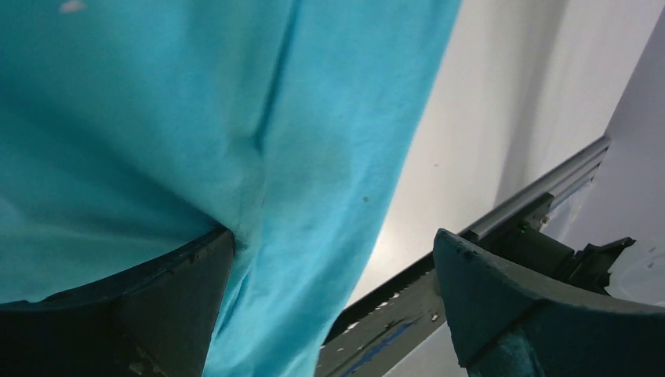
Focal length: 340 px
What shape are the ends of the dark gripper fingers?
Tapered, with blunt tips

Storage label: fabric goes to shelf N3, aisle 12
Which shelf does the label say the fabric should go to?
The label says the fabric should go to shelf N3.

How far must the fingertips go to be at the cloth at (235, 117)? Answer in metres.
About 0.059 meters

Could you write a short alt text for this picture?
A tilted close-up of rumpled turquoise fabric on a pale surface, with two dark gripper fingers at the bottom.

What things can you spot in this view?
Turquoise cloth, white surface, metallic edge, dark gripper fingers

